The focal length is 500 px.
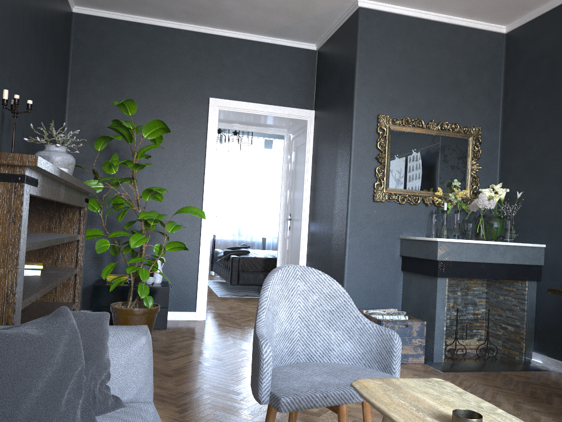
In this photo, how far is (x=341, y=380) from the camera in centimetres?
185

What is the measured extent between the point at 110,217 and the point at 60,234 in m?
1.62

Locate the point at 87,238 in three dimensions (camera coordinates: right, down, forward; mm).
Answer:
(-1565, 223, 4037)

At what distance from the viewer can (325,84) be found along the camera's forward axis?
5107 millimetres

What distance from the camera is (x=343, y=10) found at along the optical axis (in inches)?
180

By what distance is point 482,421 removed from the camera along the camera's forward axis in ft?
3.73

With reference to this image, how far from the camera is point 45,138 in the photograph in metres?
3.09

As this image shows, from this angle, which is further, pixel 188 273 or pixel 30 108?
pixel 188 273

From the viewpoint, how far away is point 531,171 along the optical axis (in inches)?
169

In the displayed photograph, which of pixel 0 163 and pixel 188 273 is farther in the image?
pixel 188 273

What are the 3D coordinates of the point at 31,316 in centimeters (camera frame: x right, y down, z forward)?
(-146, 62, 290)

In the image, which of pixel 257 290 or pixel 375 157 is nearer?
pixel 375 157

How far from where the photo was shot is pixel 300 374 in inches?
74.2

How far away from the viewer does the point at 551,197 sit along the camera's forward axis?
4053 mm

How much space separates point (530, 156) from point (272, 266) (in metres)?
3.88

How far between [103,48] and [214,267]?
4585mm

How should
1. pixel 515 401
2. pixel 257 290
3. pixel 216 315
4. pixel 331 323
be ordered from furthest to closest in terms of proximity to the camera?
pixel 257 290, pixel 216 315, pixel 515 401, pixel 331 323

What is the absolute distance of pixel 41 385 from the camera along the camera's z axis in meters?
1.10

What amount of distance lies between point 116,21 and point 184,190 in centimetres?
178

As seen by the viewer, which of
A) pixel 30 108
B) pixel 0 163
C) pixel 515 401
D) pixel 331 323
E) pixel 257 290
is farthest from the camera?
pixel 257 290

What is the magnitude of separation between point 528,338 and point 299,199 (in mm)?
2803

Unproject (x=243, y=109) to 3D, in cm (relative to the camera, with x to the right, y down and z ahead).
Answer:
(-39, -106, 521)

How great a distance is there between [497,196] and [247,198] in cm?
597
